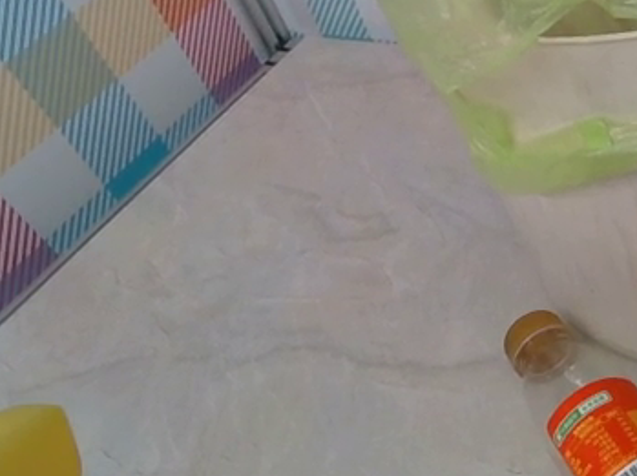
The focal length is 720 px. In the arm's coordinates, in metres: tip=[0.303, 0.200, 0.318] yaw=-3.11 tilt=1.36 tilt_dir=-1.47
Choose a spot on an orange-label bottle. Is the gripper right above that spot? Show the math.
Orange-label bottle: at (628, 455)
Spot straight below the gripper: below the picture
Offset right in the picture ≈ 0.022 m
Offset up in the picture ≈ 0.122 m
Picture right, in the arm's axes = (cos(yaw), sin(yaw)) = (cos(-3.11), sin(-3.11)) = (-1.000, -0.032)
Picture up, in the arm's axes = (-sin(yaw), cos(yaw)) = (0.032, -1.000)
Move = offset right × picture right + offset up × picture up = 0.022 × (-1.000, -0.032) + 0.122 × (0.032, -1.000) = (-0.018, -0.123) m
Goal = tip + move = (0.303, 0.200) + (-0.018, -0.123) = (0.285, 0.077) m
Distance to move = √((-0.018)² + (-0.123)²) = 0.124 m
Lined up (within 0.02 m)? 0.124 ≥ 0.02, so no
